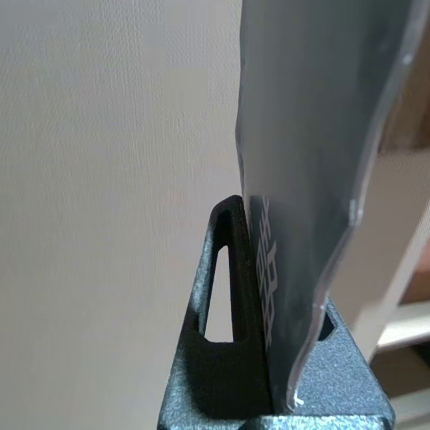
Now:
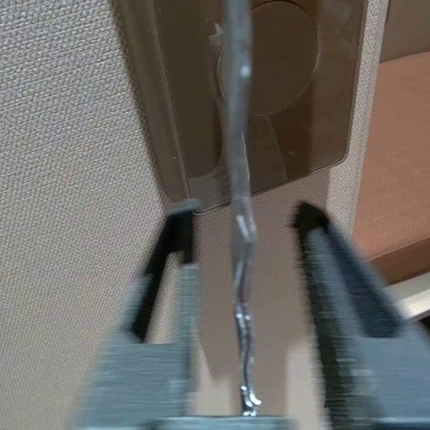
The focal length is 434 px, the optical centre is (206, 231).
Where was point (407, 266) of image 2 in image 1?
[427, 287]
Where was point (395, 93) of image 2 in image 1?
hidden
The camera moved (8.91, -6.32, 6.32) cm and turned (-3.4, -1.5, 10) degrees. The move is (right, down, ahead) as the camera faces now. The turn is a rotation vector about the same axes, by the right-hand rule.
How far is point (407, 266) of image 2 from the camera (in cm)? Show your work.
In image 1: (427, 287)
Lens distortion: small
Corrected for the turn = (427, 287) rotated by (3.4, 1.5, -10) degrees = (445, 221)
Disparity in y = 221 - 266 = -45 px
Pixels from centre = 221 - 231 = -10 px
Depth = (focal length · move down - pixels from centre · move ahead) / disparity = (434 · (-6.32) - (-10) · 6.32) / (-45) = (-2742.88 - (-63.2)) / (-45) = -2679.68 / (-45) = 59.5 cm
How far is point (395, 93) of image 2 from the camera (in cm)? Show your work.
In image 1: hidden, so can't triangulate
Depth ≈ 81.3 cm
